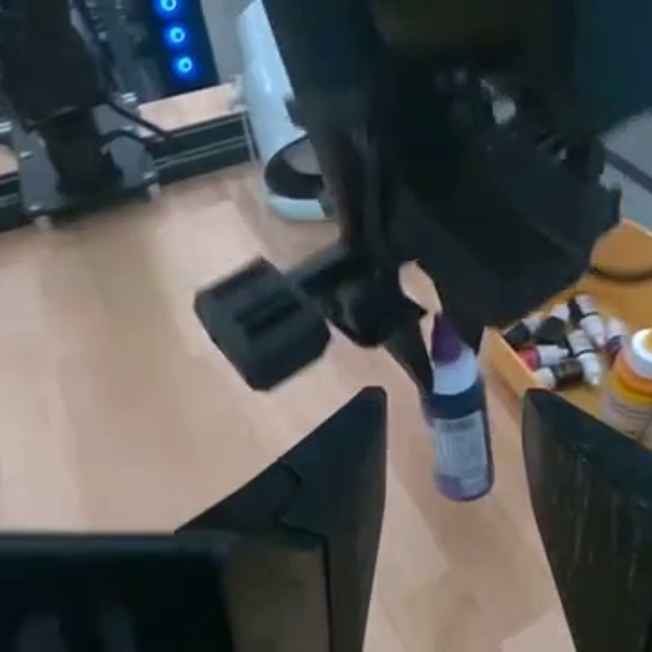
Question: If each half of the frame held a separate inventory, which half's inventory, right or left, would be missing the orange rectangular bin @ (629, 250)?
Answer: left

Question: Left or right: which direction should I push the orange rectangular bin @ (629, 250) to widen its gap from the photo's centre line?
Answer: right

